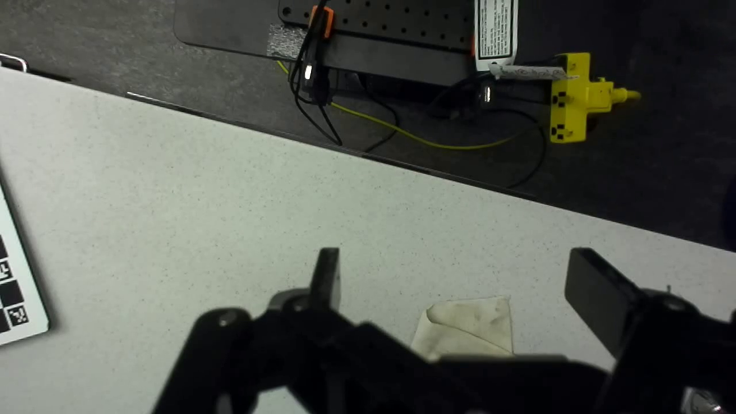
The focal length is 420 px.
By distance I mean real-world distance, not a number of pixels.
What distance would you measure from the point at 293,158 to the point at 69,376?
0.444 meters

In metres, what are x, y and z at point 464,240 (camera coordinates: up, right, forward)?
(-0.041, 0.120, 0.534)

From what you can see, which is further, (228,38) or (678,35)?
(678,35)

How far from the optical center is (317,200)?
0.542 m

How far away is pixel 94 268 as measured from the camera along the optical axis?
57.1cm

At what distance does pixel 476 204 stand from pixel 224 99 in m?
1.170

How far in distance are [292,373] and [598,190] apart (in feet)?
4.757

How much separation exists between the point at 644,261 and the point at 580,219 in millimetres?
98

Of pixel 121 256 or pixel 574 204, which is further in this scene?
pixel 574 204

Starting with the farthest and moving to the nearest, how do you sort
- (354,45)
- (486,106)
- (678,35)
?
(678,35)
(354,45)
(486,106)

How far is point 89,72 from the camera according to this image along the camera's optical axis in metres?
1.451

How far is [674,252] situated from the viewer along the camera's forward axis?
52.6 cm

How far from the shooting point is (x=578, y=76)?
19.95 inches

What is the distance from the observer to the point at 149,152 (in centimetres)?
54.6

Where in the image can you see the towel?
[472, 325]

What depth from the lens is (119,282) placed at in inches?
22.55

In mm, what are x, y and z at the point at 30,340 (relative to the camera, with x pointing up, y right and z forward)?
(-183, -469, 585)

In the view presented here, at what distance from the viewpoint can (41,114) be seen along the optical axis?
0.545 meters
